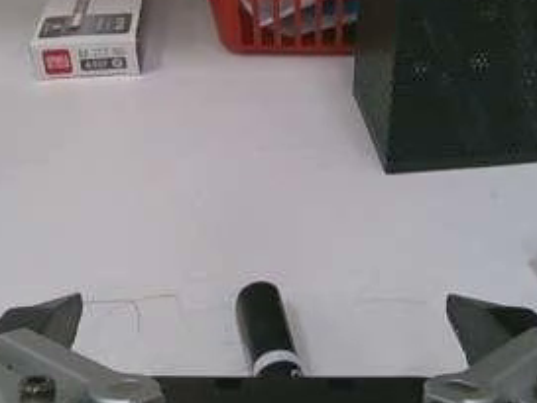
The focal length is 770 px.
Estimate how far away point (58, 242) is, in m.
0.31
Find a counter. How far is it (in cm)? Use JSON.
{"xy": [101, 185], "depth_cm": 33.7}
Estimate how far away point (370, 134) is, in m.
0.35
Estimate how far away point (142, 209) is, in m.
0.32
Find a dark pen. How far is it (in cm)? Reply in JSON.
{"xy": [266, 337], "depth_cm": 24.3}
